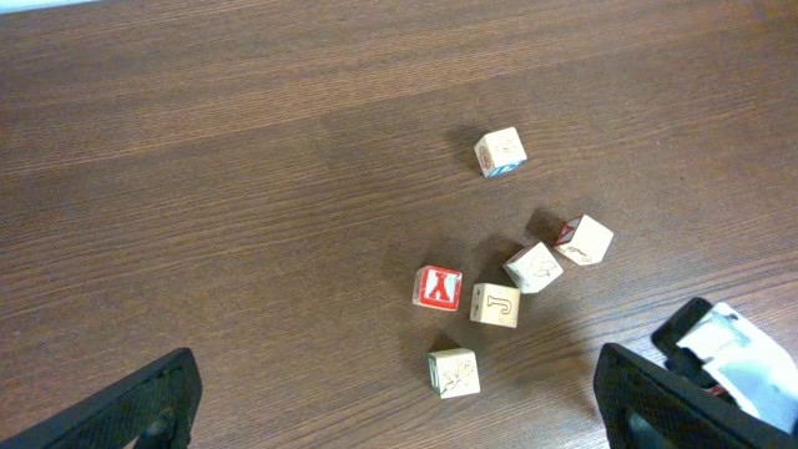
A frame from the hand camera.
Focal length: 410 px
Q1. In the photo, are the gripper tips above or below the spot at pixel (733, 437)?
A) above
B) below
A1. A

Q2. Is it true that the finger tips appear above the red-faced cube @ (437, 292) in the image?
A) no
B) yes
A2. A

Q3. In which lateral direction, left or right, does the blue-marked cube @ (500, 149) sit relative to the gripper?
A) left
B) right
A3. B

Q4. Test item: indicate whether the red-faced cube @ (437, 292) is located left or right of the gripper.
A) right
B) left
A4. A

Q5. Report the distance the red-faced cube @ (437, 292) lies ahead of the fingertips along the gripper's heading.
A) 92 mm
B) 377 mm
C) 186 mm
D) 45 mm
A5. C

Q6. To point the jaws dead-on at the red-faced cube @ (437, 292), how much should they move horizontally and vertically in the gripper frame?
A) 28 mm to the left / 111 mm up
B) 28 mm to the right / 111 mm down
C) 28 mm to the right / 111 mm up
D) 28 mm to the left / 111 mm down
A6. B

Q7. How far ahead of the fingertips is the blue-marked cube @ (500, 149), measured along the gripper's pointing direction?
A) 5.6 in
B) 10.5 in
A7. B

